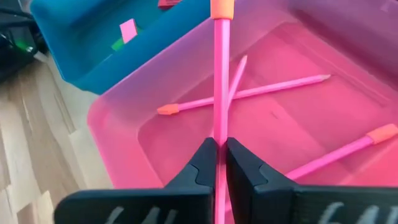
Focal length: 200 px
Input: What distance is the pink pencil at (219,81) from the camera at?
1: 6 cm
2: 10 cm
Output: 2
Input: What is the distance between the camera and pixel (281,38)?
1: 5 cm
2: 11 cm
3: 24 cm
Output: 3
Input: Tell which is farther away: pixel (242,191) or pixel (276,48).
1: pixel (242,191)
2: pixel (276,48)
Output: 2
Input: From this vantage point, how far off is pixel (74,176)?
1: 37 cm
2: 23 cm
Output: 2
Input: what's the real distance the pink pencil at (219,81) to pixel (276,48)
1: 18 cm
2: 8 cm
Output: 1
